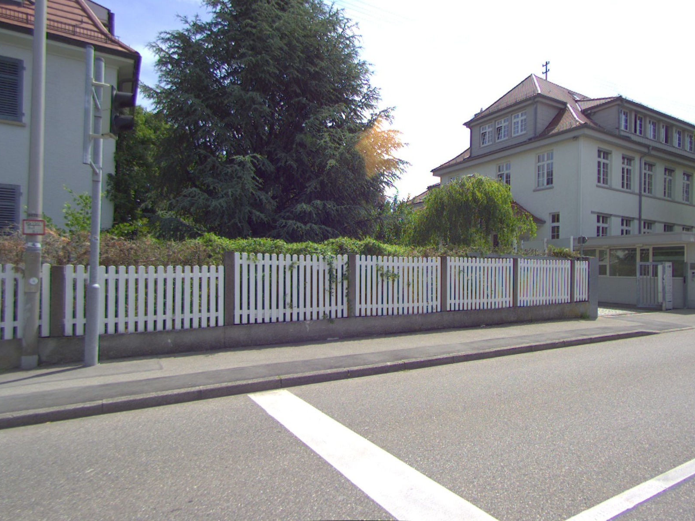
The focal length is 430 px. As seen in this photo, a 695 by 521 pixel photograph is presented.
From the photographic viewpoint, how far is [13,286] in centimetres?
615

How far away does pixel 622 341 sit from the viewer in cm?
873

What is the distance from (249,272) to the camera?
25.2 ft

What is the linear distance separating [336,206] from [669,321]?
31.9 feet

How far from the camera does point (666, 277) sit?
15873 millimetres

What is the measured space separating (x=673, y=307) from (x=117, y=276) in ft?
54.6

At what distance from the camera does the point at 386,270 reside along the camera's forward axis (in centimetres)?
913

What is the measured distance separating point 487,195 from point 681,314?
702 centimetres

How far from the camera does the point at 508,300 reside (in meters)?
11.0

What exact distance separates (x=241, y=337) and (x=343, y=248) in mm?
2825

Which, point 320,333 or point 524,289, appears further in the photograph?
point 524,289

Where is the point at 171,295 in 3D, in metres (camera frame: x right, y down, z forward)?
(-3.06, 0.60, 7.53)

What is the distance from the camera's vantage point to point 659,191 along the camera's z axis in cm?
2607

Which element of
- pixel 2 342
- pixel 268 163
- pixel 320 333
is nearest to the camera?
pixel 2 342

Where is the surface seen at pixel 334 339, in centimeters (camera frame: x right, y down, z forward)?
(-25, 144, 814)

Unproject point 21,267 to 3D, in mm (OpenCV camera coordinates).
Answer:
(-4416, 97, 5924)

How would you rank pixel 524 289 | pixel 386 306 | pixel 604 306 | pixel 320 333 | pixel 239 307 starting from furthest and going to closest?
pixel 604 306 → pixel 524 289 → pixel 386 306 → pixel 320 333 → pixel 239 307

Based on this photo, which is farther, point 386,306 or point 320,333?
point 386,306

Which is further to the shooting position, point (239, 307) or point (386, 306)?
point (386, 306)

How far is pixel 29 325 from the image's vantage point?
5.96 metres

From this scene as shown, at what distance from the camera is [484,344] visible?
7.80 meters

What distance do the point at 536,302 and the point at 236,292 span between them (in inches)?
319

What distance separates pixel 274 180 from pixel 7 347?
987 centimetres
